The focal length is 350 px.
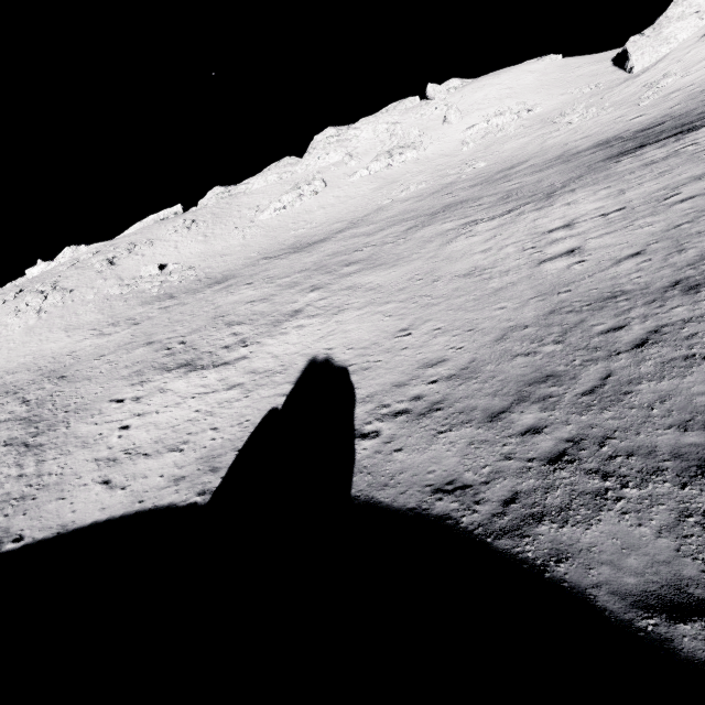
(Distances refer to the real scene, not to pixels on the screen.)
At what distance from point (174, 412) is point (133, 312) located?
25880mm

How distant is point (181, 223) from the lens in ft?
186

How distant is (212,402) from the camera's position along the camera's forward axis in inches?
699

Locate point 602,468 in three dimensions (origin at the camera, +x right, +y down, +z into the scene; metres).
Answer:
(4.76, 2.22, 6.73)

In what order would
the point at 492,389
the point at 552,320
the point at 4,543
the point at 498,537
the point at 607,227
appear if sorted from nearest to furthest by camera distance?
the point at 498,537 < the point at 492,389 < the point at 552,320 < the point at 4,543 < the point at 607,227

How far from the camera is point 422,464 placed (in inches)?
363

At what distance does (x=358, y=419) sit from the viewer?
12.4 metres

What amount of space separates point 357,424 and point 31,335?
4489cm

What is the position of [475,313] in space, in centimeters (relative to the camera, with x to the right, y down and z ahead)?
(513, -163, 1473)

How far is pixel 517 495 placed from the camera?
716 centimetres

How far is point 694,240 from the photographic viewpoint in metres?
11.3

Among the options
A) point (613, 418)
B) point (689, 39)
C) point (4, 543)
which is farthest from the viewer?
point (689, 39)

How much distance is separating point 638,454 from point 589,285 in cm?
772

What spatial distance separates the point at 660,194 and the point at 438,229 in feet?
43.6

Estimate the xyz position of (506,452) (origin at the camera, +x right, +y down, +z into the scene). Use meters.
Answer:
(3.60, 2.34, 8.27)

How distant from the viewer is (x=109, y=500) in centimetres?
1345

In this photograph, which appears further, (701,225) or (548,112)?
(548,112)

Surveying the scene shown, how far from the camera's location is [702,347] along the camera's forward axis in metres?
7.89

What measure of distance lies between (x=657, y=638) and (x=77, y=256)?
2949 inches

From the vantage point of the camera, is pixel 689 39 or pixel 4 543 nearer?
pixel 4 543

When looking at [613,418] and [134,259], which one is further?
[134,259]

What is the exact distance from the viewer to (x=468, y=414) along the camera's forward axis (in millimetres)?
10016

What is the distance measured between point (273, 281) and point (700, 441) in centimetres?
2914
